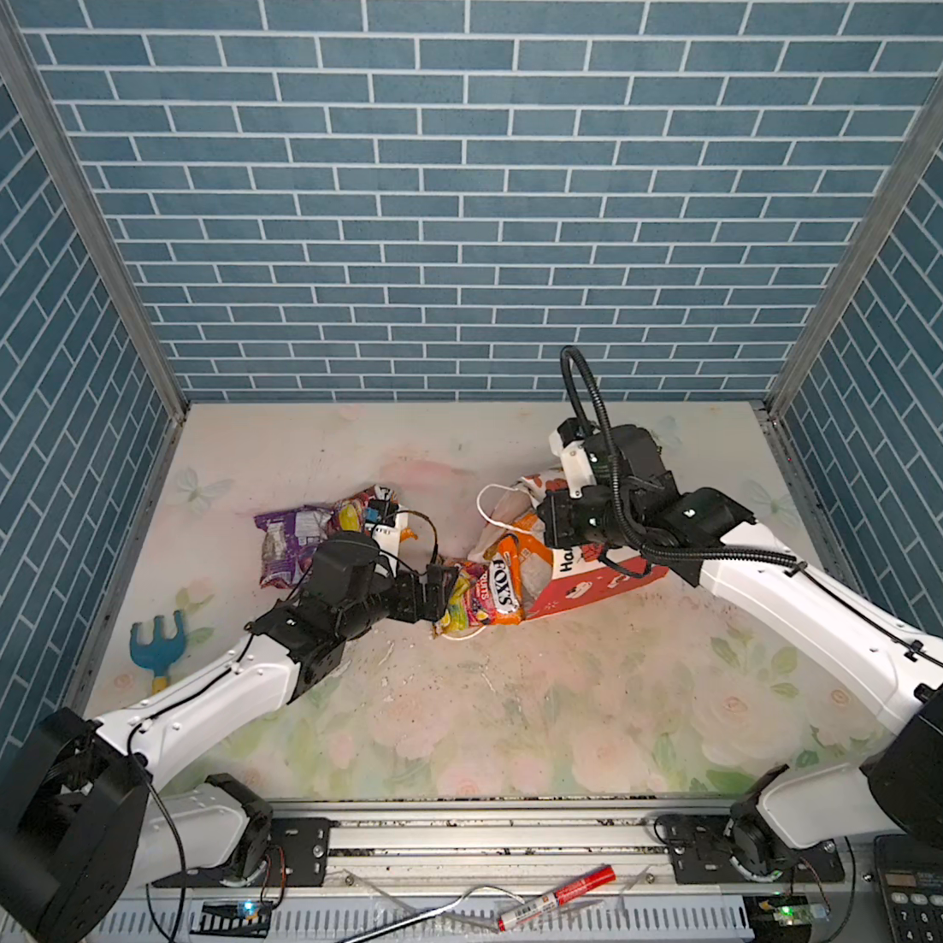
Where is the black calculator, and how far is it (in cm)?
(922, 931), 68.6 cm
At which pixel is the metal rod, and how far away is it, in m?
(433, 911), 0.704 m
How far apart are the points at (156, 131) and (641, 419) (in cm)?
94.0
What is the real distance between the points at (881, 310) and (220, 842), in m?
1.15
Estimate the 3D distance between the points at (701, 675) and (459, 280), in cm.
72.5
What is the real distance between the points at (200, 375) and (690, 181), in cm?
94.3
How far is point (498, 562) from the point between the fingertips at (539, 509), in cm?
15.4
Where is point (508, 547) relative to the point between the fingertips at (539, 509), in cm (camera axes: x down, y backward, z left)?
6.9, -14.3, 2.9
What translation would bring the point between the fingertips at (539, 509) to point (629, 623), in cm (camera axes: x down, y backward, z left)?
18.2, -12.7, -15.3
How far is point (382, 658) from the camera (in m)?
0.92
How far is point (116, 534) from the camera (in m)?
1.08
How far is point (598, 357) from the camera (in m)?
1.20
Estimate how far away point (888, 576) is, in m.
0.96
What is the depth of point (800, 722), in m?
0.86
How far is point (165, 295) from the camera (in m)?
1.10
